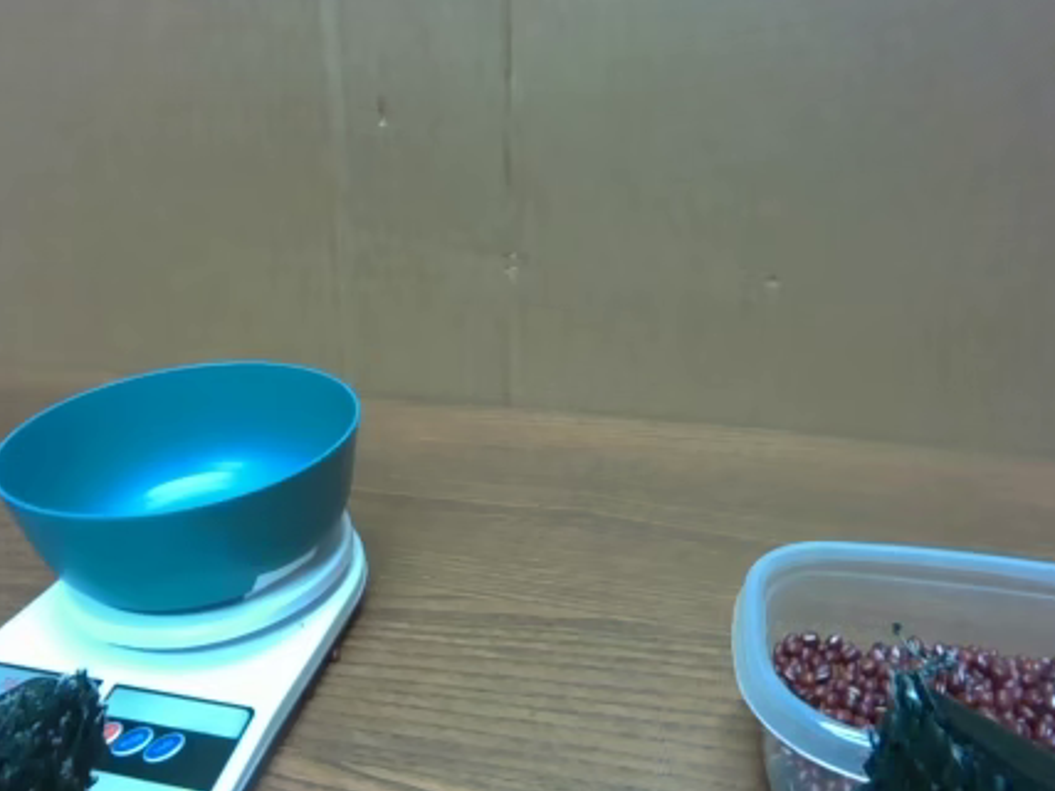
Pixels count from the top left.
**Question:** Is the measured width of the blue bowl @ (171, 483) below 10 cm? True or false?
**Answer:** False.

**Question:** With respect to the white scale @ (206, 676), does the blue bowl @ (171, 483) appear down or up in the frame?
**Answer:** Up.

